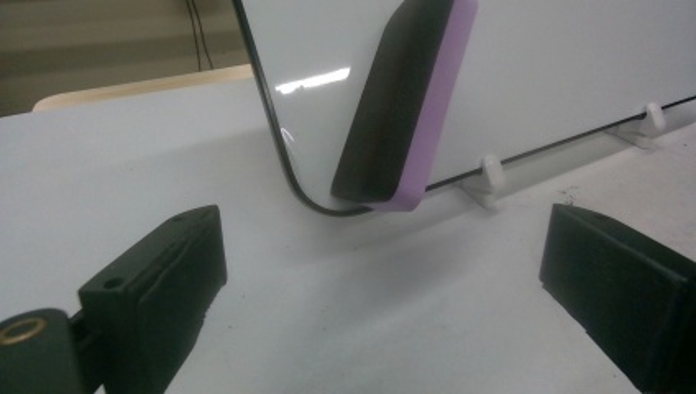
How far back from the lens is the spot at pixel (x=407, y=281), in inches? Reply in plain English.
The distance between the lens and the spot at pixel (x=407, y=281) is 7.6 in.
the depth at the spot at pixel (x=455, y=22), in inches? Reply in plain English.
The estimated depth of the spot at pixel (x=455, y=22) from the camera is 6.2 in.
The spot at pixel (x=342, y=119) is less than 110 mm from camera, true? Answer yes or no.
No.
